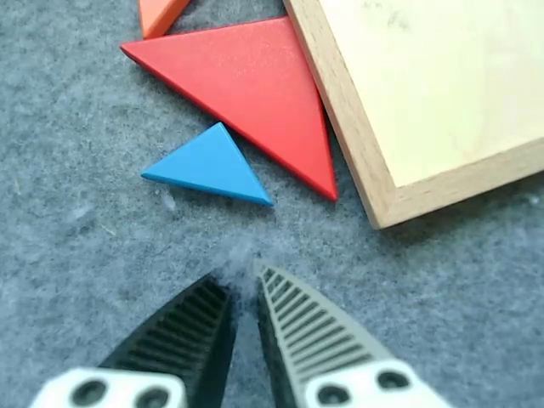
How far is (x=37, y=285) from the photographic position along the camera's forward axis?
0.470 ft

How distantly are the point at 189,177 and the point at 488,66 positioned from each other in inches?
4.33

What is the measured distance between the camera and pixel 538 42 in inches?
5.22

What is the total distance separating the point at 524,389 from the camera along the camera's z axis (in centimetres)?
12.2

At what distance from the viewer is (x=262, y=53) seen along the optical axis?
0.135 metres

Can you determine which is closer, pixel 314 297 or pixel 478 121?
pixel 314 297

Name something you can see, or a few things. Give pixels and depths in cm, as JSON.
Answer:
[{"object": "light blue triangle", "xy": [208, 166], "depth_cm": 13.2}]

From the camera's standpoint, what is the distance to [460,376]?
0.125 meters

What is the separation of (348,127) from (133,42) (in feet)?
0.271

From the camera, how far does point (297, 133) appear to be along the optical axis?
130mm

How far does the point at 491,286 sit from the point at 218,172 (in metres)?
0.099

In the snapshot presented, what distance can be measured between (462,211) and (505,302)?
0.032 meters

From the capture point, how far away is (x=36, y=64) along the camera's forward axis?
0.152 m

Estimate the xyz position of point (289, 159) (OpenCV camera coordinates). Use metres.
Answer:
(0.006, -0.015, 0.129)

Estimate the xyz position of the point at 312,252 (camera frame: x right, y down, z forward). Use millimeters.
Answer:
(14, 17, 134)

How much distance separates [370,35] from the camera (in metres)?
0.137
